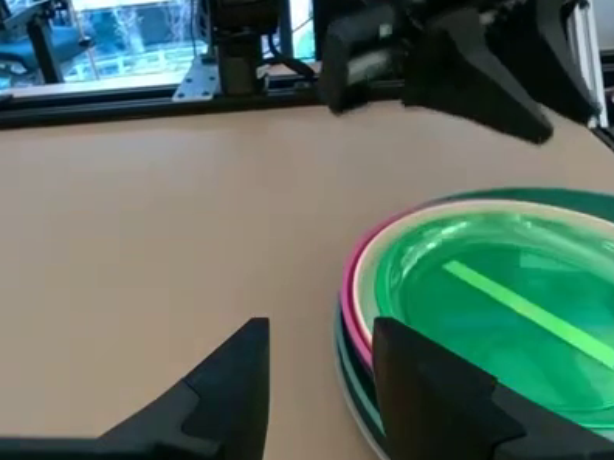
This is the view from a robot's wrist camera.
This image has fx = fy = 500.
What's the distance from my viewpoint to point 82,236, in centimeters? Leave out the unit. 40.6
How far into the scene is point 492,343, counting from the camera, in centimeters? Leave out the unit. 27.1
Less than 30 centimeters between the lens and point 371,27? Yes.
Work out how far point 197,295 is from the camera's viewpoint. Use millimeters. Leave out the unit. 340
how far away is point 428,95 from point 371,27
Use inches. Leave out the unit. 2.2
